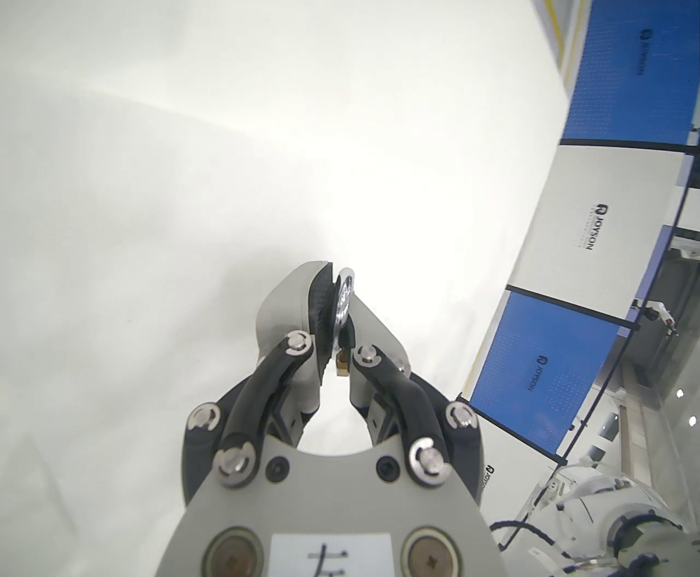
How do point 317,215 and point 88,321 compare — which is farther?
point 317,215

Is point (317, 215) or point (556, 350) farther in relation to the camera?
point (556, 350)

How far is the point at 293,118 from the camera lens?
0.115 metres

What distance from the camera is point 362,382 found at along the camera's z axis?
0.295ft

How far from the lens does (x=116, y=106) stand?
76mm

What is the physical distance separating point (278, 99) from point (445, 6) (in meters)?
0.135

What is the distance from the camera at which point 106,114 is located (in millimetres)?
75

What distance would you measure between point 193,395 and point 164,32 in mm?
150

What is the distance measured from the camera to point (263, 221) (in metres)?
0.123

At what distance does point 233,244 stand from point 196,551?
4.06 inches

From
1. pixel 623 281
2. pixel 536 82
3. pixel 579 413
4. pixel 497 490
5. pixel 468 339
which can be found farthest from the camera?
pixel 497 490

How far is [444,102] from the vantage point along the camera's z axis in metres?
0.179

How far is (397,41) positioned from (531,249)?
9.990ft

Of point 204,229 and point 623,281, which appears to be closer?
point 204,229

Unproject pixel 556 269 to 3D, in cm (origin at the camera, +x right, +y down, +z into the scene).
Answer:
(203.0, -18.5, 238.4)

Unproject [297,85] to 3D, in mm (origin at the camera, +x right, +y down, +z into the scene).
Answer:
(-19, -89, 110)

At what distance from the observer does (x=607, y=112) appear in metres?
1.968

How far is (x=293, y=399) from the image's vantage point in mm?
87

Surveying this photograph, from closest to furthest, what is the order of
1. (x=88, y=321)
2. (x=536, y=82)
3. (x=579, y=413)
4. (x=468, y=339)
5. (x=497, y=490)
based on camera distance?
1. (x=88, y=321)
2. (x=536, y=82)
3. (x=468, y=339)
4. (x=579, y=413)
5. (x=497, y=490)

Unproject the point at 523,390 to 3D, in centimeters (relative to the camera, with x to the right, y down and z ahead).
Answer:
(185.2, 103.4, 258.2)

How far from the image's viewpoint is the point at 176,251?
104 millimetres

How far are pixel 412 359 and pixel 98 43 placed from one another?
329 mm

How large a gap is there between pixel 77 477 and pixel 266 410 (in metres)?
0.118
